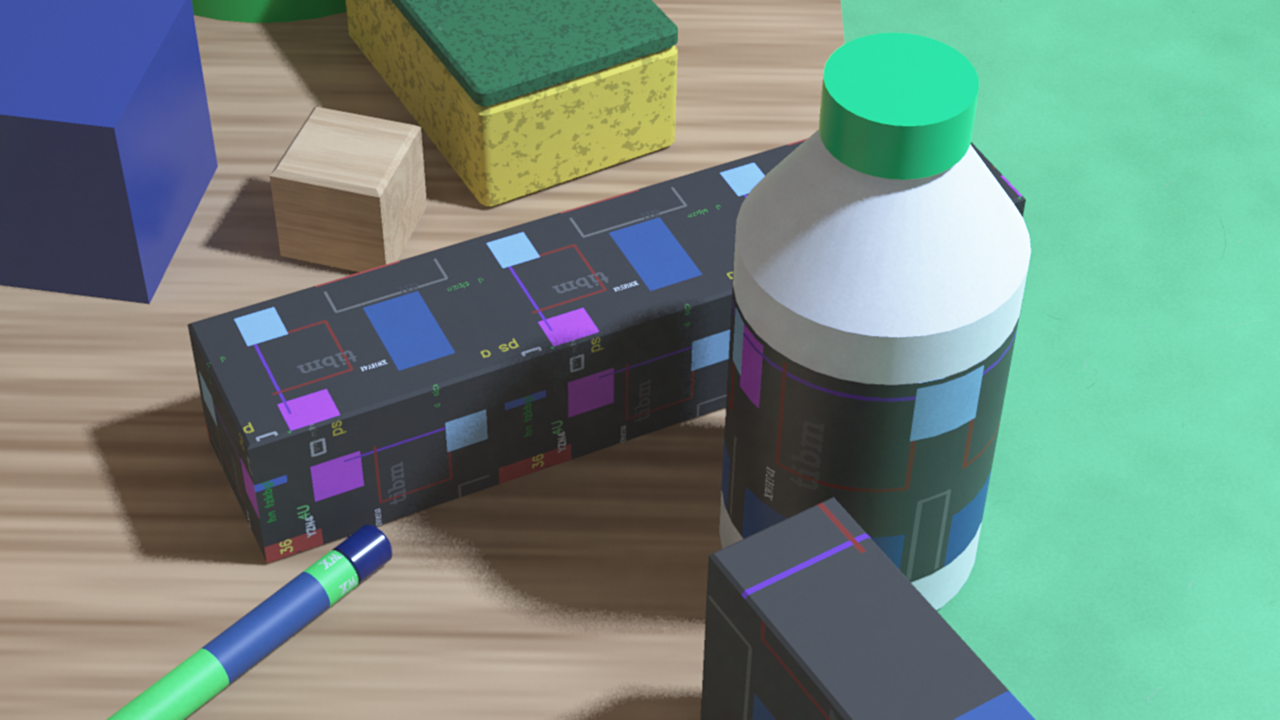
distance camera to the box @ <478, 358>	49 cm.
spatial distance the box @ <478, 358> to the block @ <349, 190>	8 cm.
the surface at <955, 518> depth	47 cm.
